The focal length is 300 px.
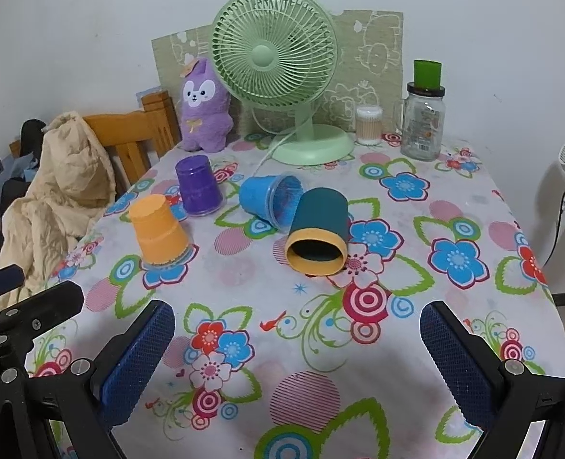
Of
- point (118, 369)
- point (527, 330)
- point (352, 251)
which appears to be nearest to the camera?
point (118, 369)

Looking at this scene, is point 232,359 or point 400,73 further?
point 400,73

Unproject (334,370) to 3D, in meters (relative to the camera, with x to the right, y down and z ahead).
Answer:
(0.044, 0.125, 0.237)

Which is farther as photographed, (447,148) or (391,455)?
(447,148)

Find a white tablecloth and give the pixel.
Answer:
(468, 322)

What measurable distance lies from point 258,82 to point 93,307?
0.406 m

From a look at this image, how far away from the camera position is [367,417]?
0.198m

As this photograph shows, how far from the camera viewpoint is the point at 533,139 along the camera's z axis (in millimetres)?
513

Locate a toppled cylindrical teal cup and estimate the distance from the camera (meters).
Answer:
(318, 230), 0.299 meters

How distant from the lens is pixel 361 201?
1.396ft

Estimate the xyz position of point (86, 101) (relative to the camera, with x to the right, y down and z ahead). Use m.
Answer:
(-0.628, -0.397, 0.720)

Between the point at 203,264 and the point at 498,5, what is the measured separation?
759mm

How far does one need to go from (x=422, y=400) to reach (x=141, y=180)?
24.46 inches

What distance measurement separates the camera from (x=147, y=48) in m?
0.599

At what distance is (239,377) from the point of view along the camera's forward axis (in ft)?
0.794

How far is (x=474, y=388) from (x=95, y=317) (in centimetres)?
38.6

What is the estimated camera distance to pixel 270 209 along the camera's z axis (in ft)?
1.198

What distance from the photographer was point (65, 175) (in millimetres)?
629

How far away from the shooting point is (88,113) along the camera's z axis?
749mm
